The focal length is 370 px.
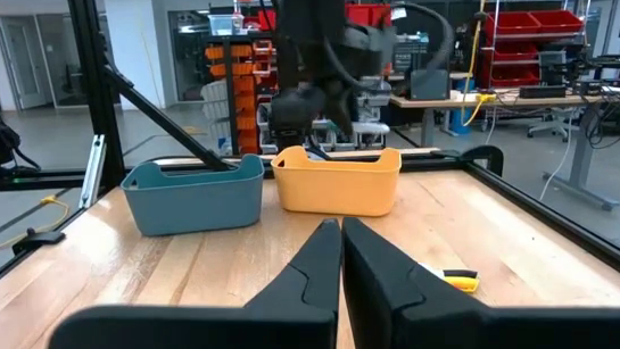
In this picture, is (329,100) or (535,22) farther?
(535,22)

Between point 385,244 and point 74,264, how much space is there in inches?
20.07

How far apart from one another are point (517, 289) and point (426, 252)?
10.8cm

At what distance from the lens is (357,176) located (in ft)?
1.762

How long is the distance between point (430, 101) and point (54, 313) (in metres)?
2.302

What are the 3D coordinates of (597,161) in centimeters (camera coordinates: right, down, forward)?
(265.7, -11.7, 343.1)

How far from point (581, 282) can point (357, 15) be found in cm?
217.7

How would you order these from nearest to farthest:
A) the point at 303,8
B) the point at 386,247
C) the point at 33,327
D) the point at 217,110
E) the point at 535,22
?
the point at 386,247 → the point at 303,8 → the point at 33,327 → the point at 217,110 → the point at 535,22

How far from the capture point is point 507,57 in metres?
3.547

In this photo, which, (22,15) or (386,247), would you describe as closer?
(386,247)

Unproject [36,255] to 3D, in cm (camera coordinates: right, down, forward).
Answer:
(-37.5, 11.1, 49.3)

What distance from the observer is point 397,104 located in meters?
2.310

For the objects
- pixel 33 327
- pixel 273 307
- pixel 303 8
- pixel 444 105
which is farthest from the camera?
pixel 444 105

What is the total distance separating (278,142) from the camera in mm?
744

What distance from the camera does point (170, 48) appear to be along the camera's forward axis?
493.9 centimetres

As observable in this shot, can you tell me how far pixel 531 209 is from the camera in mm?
571

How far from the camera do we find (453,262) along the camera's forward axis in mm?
449

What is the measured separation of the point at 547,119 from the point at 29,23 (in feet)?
22.101

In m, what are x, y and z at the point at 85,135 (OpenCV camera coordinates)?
(-2.397, -0.414, 3.847)

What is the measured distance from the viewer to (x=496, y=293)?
0.388 meters

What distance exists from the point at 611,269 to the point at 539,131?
4669 mm

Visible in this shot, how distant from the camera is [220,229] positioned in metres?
0.550

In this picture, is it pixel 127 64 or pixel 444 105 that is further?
pixel 127 64
